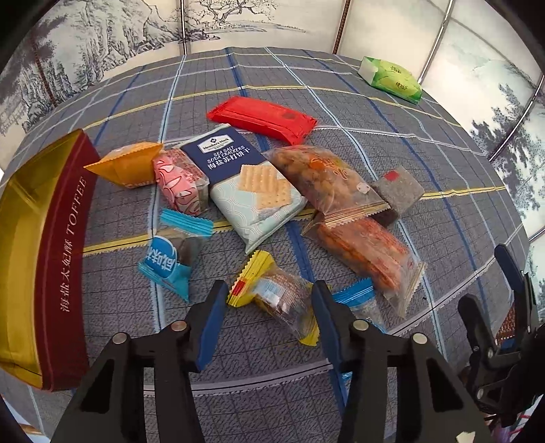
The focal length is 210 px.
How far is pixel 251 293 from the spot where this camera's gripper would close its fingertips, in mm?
20

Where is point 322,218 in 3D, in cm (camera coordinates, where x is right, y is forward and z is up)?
(3.3, 13.1, 0.8)

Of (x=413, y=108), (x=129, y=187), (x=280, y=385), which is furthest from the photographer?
(x=413, y=108)

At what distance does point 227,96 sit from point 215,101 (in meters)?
0.02

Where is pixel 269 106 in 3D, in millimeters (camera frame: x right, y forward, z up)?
(-2, 200, 137)

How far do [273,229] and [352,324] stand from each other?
0.08m

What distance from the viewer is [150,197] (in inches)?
5.88

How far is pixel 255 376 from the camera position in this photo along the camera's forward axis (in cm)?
10.1

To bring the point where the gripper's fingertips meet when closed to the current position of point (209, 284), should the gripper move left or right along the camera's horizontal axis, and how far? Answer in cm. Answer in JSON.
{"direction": "left", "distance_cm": 3.8}

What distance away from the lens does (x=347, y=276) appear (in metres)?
0.13

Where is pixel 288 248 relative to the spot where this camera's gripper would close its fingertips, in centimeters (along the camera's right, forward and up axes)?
(1.2, 0.9, 2.3)

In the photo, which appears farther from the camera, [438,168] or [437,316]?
[438,168]

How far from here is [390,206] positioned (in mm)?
134

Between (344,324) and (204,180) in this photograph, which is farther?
(204,180)

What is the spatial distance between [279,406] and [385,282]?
0.10 m

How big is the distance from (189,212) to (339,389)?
15.2 cm

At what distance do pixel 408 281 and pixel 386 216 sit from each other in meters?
0.05

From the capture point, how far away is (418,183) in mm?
153

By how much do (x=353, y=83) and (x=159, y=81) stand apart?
1.173 ft

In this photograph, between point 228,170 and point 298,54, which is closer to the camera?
point 228,170

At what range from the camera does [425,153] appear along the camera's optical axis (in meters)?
0.23

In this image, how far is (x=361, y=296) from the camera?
119mm

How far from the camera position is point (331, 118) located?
0.735ft

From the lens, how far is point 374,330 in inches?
2.78

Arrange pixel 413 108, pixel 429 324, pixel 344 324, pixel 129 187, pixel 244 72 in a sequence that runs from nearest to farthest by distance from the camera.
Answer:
1. pixel 344 324
2. pixel 429 324
3. pixel 129 187
4. pixel 244 72
5. pixel 413 108

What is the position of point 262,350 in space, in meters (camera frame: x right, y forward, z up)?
(-0.005, 0.109, -0.069)

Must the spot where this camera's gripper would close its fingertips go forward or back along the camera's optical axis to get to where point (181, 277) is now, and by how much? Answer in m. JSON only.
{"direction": "back", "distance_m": 0.021}
